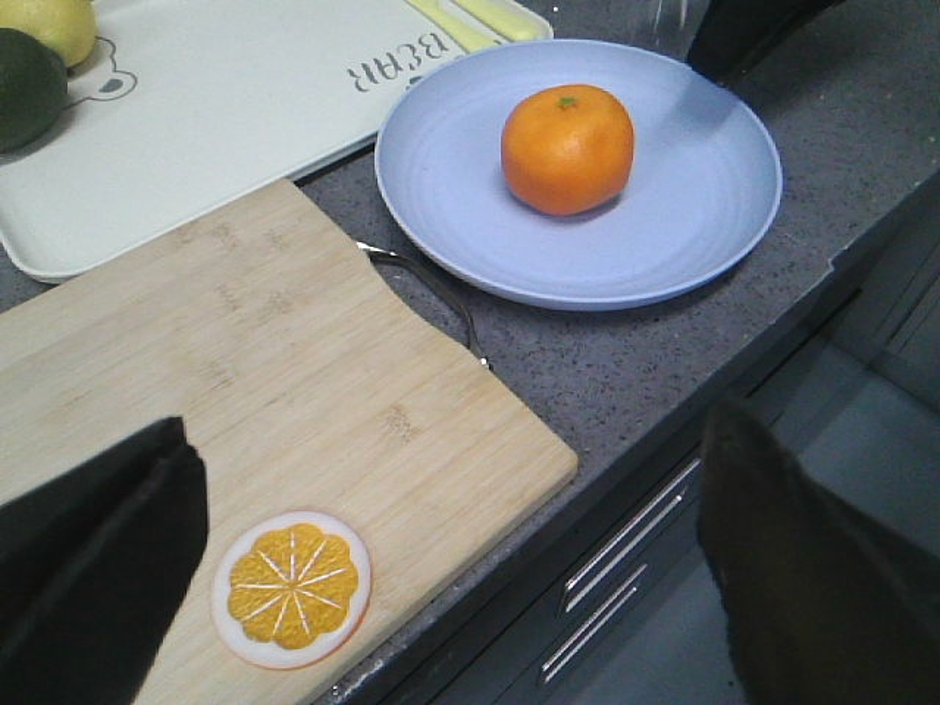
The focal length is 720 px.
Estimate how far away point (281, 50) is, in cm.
52.2
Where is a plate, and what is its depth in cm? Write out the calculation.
Position in the image: (691, 191)
Opposite edges: (375, 175), (782, 175)
Size in the image = 782 - 375 = 407 px
True size ≈ 21.8 cm
Depth = focal length · true size / size in the image = 720 · 21.8 / 407 = 38.6 cm
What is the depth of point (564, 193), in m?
0.377
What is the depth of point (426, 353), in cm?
33.7
